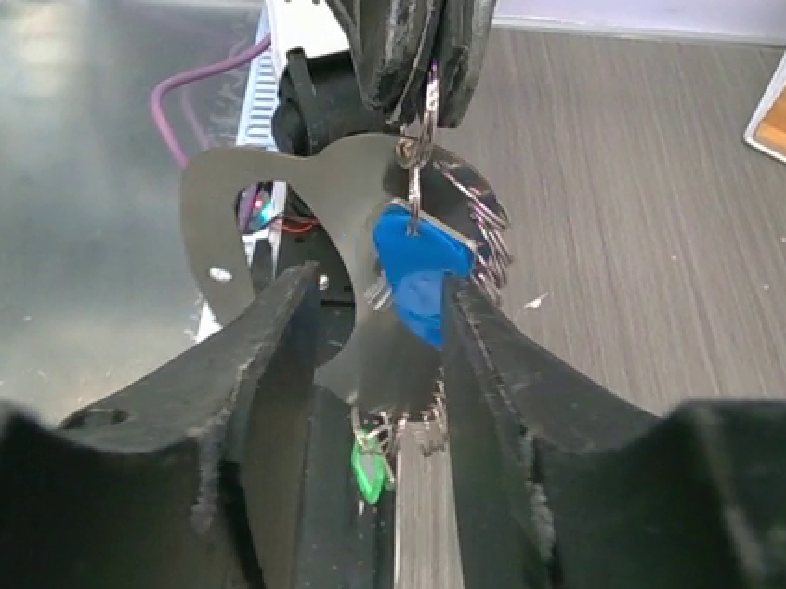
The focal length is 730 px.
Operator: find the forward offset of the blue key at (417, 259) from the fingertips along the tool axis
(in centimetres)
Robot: 0.6 centimetres
